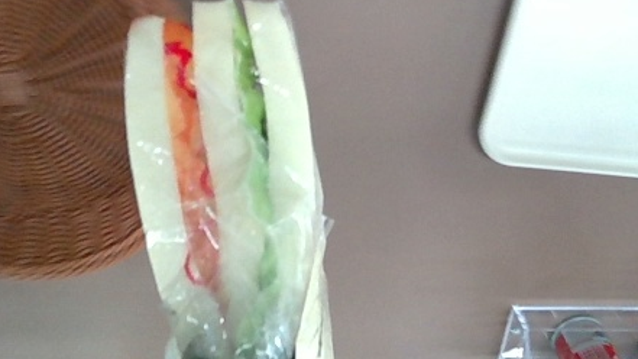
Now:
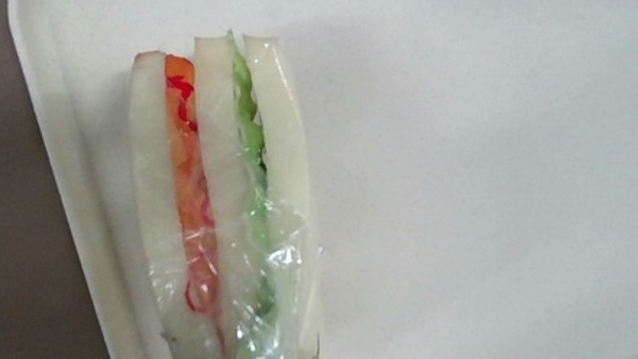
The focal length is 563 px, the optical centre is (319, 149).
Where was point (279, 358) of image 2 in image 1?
moved
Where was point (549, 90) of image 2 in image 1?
out of view
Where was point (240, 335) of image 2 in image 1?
moved
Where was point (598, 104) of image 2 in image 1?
out of view
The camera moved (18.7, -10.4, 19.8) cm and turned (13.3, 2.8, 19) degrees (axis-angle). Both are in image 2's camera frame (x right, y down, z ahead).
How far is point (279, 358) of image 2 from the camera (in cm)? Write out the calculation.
Same point in image 1: it moved, so can't triangulate
Depth ≈ 12.0 cm
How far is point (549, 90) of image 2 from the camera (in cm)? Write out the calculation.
Same point in image 1: out of view, so can't triangulate
Depth ≈ 25.5 cm
